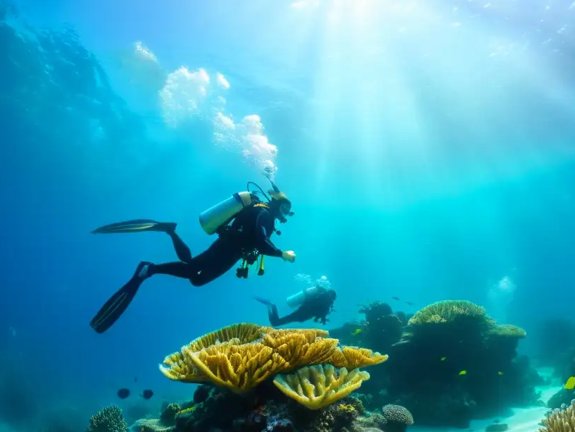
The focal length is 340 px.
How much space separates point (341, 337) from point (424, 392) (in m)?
4.81

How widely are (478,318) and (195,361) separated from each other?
9.54 metres

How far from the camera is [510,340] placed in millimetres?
10144

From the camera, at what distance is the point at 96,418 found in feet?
28.5

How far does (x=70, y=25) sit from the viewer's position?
92.0 ft

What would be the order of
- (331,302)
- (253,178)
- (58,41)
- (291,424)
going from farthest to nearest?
(253,178)
(58,41)
(331,302)
(291,424)

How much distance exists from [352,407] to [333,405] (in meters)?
0.37

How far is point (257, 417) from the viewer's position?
296 cm

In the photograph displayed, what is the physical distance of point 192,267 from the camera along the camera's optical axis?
6.79m

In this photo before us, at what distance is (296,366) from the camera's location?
135 inches

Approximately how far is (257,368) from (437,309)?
8.55m

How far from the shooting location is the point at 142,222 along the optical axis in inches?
276

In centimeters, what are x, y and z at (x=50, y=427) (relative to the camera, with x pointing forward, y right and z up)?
(2020, -1445, -1290)

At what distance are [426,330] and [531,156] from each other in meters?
41.5

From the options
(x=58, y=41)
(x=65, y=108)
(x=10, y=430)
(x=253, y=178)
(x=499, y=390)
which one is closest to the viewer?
(x=499, y=390)

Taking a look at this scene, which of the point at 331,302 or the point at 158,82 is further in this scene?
the point at 158,82

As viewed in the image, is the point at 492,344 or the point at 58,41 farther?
the point at 58,41

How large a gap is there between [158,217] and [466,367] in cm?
6377

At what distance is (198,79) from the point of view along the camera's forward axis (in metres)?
31.0

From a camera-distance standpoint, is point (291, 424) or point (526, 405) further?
point (526, 405)

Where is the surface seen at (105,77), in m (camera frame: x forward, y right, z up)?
(32.46, -16.79, 12.64)

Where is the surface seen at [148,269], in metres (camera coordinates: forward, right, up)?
(6.63, -2.71, -1.06)

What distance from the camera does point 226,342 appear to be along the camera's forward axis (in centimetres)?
384
